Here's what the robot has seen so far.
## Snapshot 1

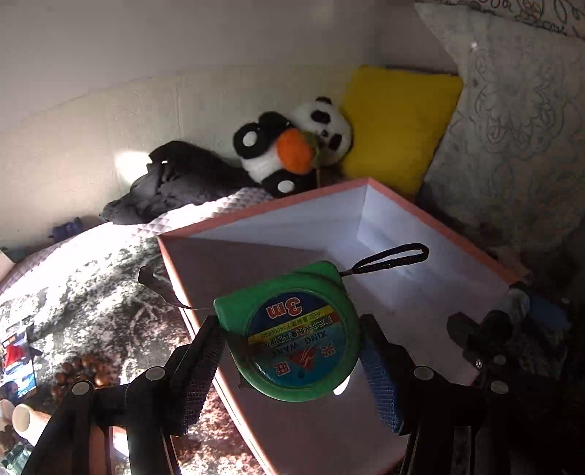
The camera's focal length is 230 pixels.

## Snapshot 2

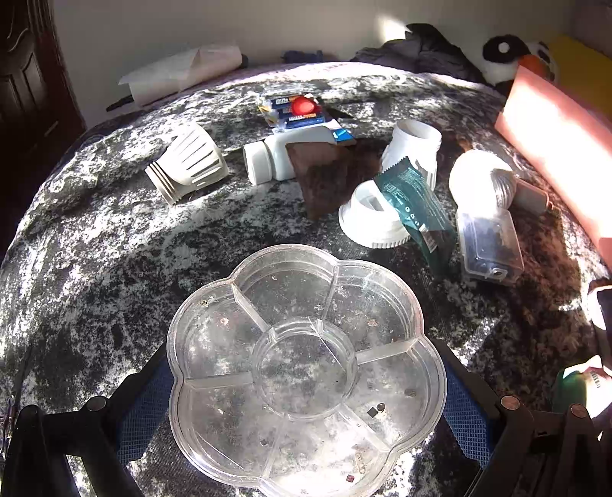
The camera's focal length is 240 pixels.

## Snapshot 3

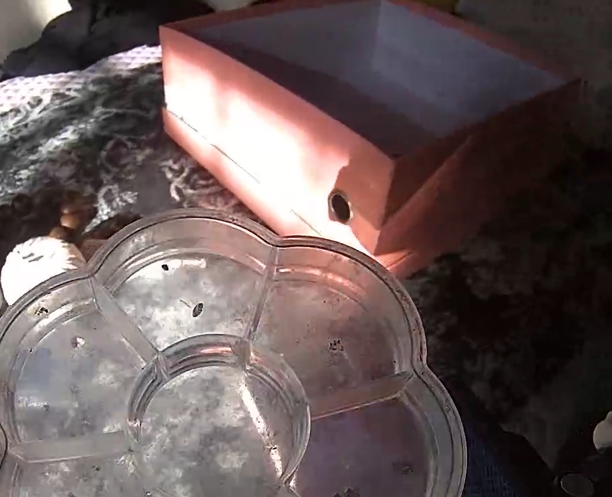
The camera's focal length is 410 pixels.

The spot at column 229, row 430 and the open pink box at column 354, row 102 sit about 21.1 inches from each other.
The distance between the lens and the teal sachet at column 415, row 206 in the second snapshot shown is 6.7 inches.
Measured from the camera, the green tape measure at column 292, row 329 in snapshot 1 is 3.8 inches away.
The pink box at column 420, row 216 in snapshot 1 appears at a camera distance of 13.5 inches.
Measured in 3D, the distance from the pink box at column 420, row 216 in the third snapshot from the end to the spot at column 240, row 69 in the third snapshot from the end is 21.4 inches.
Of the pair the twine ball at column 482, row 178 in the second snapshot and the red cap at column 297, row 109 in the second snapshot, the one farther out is the red cap.
